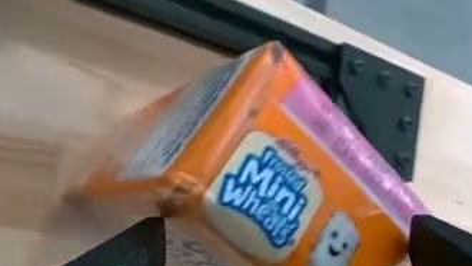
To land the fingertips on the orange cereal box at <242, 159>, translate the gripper 0.01 metres to the left, 0.02 metres up and 0.01 metres back.
